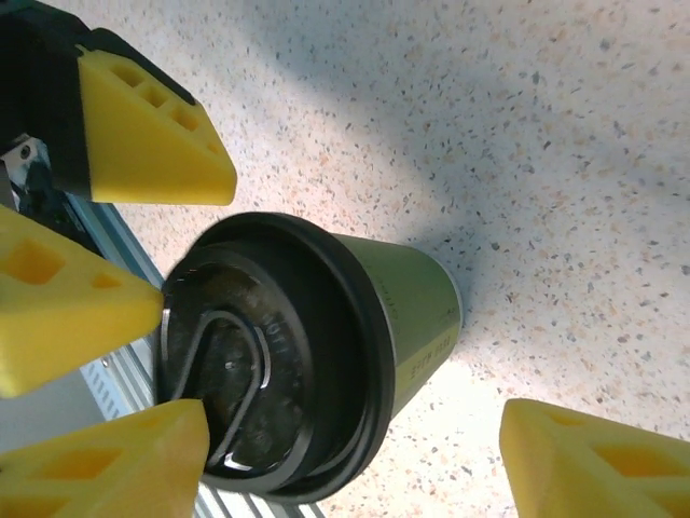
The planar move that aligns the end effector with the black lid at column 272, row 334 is 20 mm left and 9 mm up.
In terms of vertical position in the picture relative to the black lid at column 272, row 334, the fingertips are further down.
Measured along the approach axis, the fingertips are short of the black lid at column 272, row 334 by 20 mm.
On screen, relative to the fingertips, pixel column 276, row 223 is higher.
